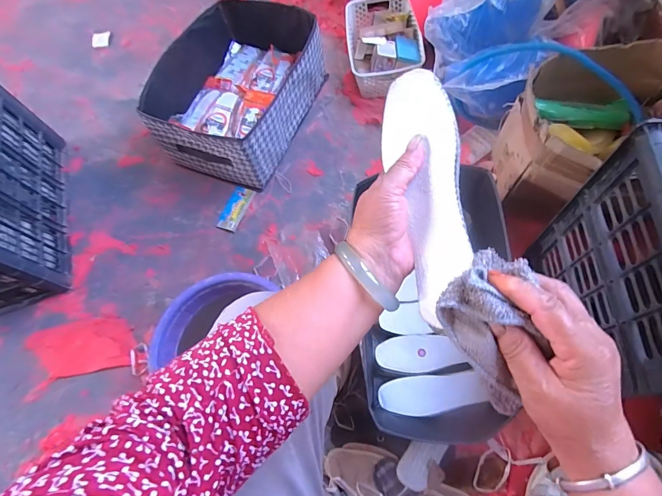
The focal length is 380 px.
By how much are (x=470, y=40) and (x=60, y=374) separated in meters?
1.187

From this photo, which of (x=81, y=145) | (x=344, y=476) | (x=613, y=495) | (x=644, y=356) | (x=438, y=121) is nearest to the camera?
(x=613, y=495)

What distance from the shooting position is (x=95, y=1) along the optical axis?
139.3 cm

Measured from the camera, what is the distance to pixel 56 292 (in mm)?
951

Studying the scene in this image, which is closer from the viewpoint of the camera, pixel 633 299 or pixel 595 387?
pixel 595 387

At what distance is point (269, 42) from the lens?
1089 millimetres

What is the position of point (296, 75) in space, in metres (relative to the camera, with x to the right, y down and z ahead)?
(-0.079, -0.409, 0.915)

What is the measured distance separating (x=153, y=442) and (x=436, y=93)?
0.340 meters

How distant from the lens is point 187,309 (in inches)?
31.37

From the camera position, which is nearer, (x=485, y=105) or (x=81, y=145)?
(x=485, y=105)

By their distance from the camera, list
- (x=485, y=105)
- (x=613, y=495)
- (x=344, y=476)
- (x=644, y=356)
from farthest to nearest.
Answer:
(x=485, y=105)
(x=344, y=476)
(x=644, y=356)
(x=613, y=495)

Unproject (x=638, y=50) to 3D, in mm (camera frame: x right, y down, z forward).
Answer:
(580, -371, 685)

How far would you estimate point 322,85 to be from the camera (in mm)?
1121

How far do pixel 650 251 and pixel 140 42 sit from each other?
5.009 ft

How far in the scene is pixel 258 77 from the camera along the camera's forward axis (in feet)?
3.561

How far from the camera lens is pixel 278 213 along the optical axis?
0.957 metres

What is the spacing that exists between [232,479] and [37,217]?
956mm

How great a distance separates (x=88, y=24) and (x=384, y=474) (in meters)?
1.658

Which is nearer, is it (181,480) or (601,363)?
(601,363)

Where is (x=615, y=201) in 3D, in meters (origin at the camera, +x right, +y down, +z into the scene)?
(0.357, -0.058, 0.451)

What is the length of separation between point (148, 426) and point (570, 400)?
0.269m

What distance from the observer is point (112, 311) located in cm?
92.4

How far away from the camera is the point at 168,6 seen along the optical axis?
4.595 ft
